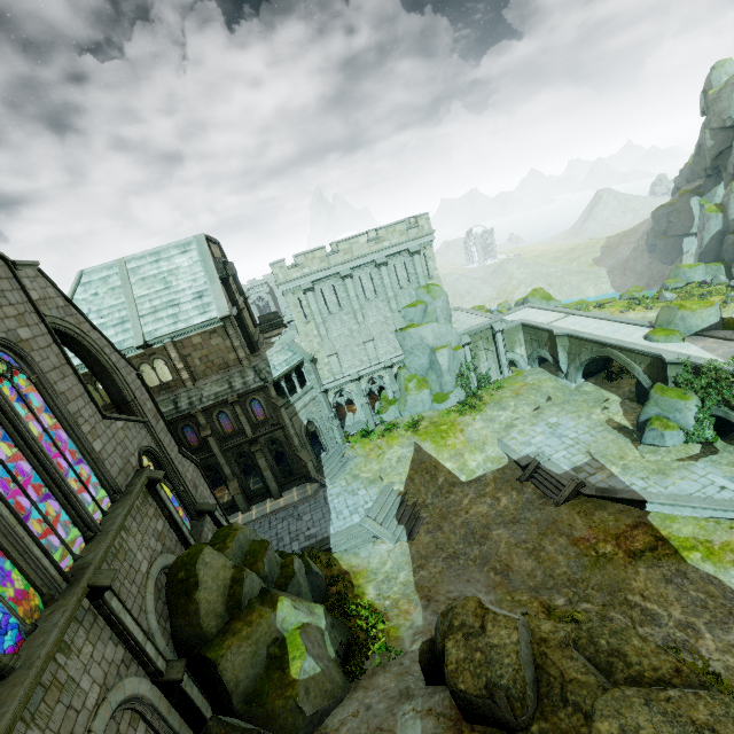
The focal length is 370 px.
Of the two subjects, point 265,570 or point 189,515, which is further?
point 189,515

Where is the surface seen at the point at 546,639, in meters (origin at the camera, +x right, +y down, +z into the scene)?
(5.02, 7.62, 10.27)

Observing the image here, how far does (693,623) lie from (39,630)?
23.0 meters

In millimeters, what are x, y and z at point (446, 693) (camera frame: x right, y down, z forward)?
(2353, 9634, 10836)

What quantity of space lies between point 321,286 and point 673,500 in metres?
26.5

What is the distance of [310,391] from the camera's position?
31438mm

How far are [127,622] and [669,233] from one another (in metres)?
84.0

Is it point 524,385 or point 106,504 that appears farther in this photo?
point 524,385

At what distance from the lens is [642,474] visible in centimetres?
2131

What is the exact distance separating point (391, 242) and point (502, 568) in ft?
80.3

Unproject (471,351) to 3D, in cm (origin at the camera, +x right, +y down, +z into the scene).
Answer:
(1000, -148, 3497)

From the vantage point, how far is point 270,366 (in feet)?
92.9

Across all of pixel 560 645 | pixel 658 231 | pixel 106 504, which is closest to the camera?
pixel 560 645

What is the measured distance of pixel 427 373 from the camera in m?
33.3

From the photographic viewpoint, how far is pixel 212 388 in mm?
26969

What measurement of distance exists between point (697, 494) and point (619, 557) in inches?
214

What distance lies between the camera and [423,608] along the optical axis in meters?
18.0

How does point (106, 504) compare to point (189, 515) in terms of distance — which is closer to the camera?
point (106, 504)

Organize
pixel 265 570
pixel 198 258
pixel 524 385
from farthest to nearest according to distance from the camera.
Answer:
pixel 524 385, pixel 198 258, pixel 265 570

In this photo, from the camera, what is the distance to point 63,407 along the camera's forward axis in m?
13.0

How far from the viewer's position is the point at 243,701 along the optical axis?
12336mm

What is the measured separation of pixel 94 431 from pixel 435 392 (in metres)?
25.3

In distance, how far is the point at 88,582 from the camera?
1054cm
